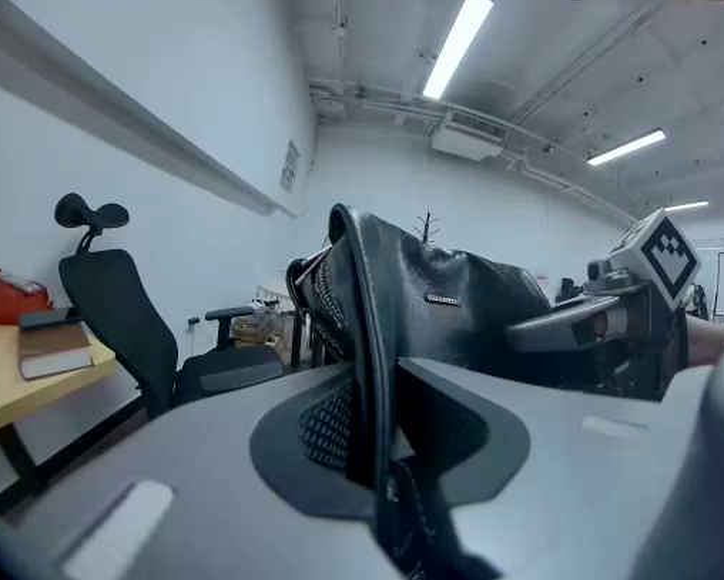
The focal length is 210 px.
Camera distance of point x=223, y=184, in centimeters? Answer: Roughly 135.3 cm from the viewpoint.
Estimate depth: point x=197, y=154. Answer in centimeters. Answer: About 94.4 cm.
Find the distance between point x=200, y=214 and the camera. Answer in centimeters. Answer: Around 121.6 cm.
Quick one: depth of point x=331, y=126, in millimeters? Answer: I'd estimate 2644 mm.
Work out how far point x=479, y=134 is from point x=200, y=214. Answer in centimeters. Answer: I get 315.0 cm.
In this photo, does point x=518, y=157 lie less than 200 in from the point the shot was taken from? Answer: Yes.
